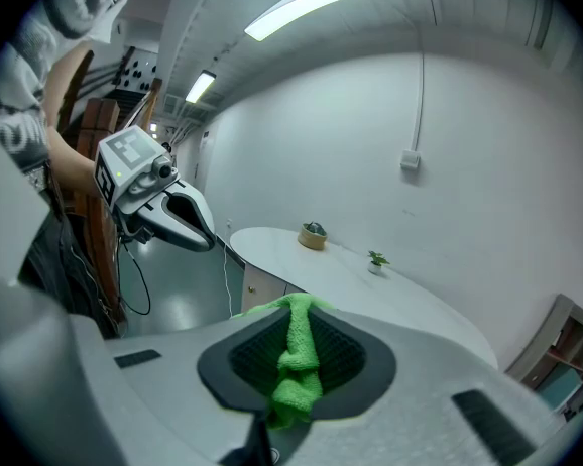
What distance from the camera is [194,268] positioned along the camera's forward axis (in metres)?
1.486

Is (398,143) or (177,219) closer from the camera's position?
(177,219)

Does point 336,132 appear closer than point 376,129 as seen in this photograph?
No

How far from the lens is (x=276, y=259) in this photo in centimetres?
56.5

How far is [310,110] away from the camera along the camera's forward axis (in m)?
1.026

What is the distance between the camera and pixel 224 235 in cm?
207.2

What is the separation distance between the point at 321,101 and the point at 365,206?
0.914 meters

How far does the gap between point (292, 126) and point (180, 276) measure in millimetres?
1764

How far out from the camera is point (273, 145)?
132.8 cm

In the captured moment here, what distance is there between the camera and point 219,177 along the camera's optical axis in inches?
86.45

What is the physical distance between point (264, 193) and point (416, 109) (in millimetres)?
1329

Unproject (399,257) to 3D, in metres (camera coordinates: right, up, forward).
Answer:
(0.570, -0.132, 0.686)

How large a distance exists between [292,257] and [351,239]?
0.444 metres

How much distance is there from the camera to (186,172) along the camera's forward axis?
142.45 inches

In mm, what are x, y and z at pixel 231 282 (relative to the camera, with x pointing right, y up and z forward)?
(-616, -510, 1462)

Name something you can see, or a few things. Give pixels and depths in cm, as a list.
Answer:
- pot (313, 236): 73.4 cm
- cloth (298, 358): 8.0 cm
- bench (377, 301): 43.1 cm
- plant (377, 262): 62.3 cm

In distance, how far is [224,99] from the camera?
7.689 ft

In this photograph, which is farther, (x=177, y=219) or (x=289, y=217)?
(x=289, y=217)
